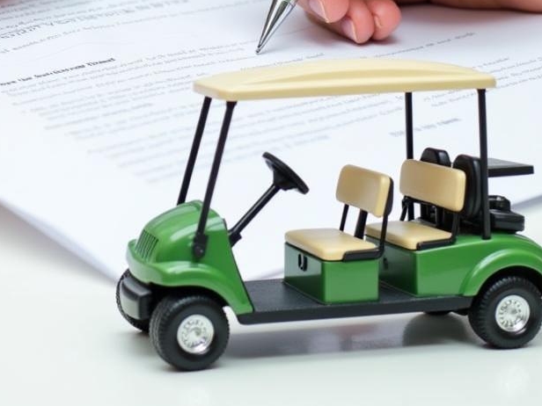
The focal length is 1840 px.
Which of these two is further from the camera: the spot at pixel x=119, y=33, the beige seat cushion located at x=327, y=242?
The spot at pixel x=119, y=33
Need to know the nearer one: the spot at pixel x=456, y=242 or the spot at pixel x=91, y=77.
The spot at pixel x=456, y=242
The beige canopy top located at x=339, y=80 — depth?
508 millimeters
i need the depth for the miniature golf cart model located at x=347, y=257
512 millimeters
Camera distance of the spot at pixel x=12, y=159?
617 millimeters
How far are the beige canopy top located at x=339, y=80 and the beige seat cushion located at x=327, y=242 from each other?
48 millimeters
